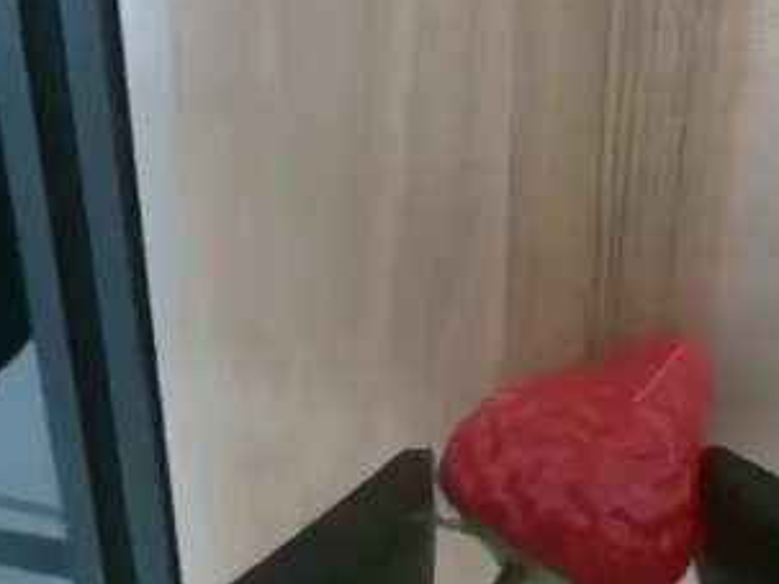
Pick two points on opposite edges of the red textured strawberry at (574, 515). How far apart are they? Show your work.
True size: about 2.8 cm
Edges: (458, 509), (699, 523)
Apparent size = sqrt((699 - 458)^2 + (523 - 509)^2) = 241 px
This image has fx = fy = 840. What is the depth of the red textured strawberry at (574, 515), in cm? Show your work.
Distance = focal length * true size / apparent size = 840 * 2.8 / 241 = 9.8 cm
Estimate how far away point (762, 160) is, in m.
0.098
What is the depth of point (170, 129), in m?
0.114
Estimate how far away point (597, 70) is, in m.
0.099
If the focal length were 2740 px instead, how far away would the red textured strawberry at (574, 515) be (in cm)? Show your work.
Distance = focal length * true size / apparent size = 2740 * 2.8 / 241 = 31.8 cm
